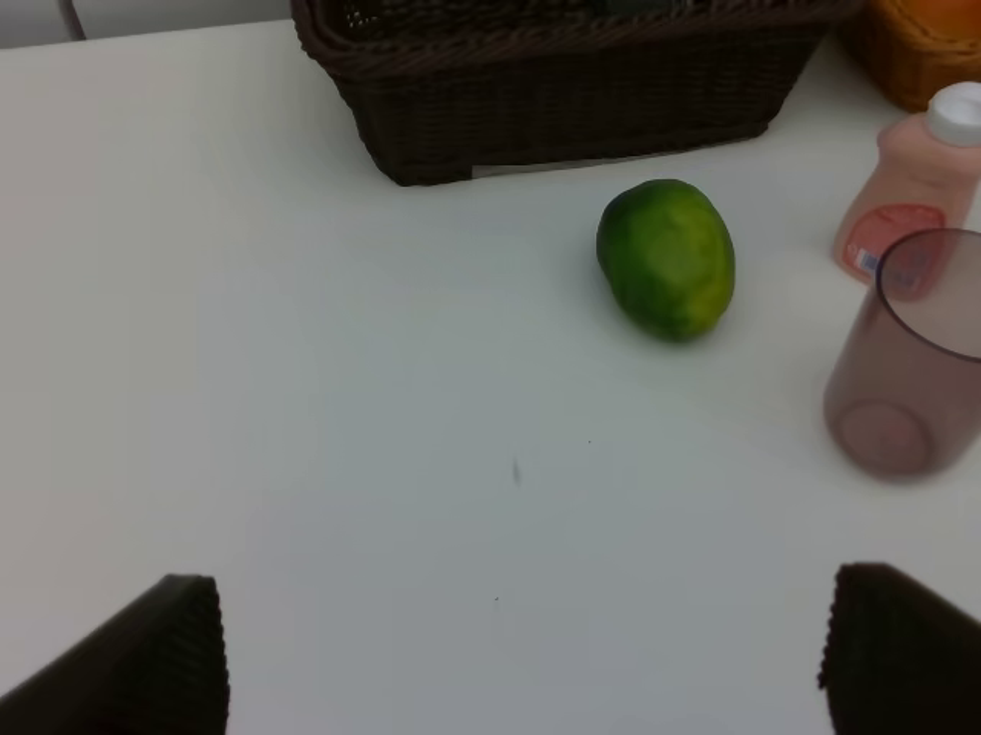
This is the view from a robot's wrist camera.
Question: From the camera's view, if the gripper moved a little leftward, would the space between it and the translucent mauve cup get smaller or larger?
Answer: larger

Question: Moving sideways, through which edge could the green fruit at pixel x=666, y=256 leave the frame after the shorter trip: right or left?
Answer: right

Question: In a pixel editor, which arrow, left or right, would you hold to drag a marker placed on the green fruit at pixel x=666, y=256 over to the translucent mauve cup?
Answer: right

Question: To get closer to the pink white-capped bottle at pixel x=921, y=187, which way should the gripper slide sideways in the camera's view, right or left?
Answer: right

Question: Going from the bottom of the image toward the top, which do you get to later: the translucent mauve cup or the pink white-capped bottle at pixel x=921, y=187?
Answer: the pink white-capped bottle

Question: Printing this photo line by line beginning at the top, would the translucent mauve cup start printing later than the green fruit at pixel x=666, y=256?
Answer: yes

